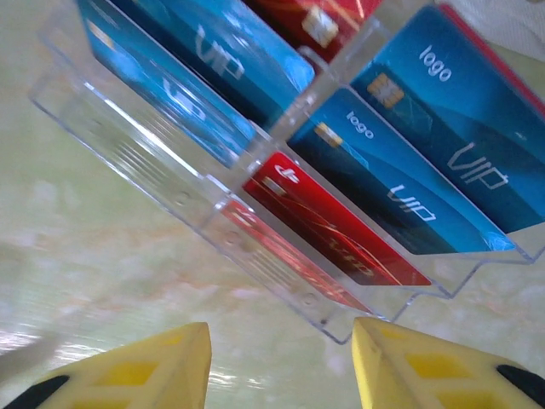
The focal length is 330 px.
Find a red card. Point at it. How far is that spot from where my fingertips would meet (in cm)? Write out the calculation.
Where the fingertips would meet: at (281, 335), depth: about 9.3 cm
Red card: at (281, 187), depth: about 14.7 cm
Forward = object depth - fingertip depth = 14.7 - 9.3 = 5.4 cm
Right of the fingertips: about 0.1 cm
Down from the fingertips: about -4.4 cm
Distance = sqrt(forward^2 + right^2 + down^2) = sqrt(5.4^2 + 0.1^2 + (-4.4)^2) = 7.0 cm
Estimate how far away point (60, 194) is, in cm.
18.3
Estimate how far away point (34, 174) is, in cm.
18.0
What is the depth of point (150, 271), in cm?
19.1
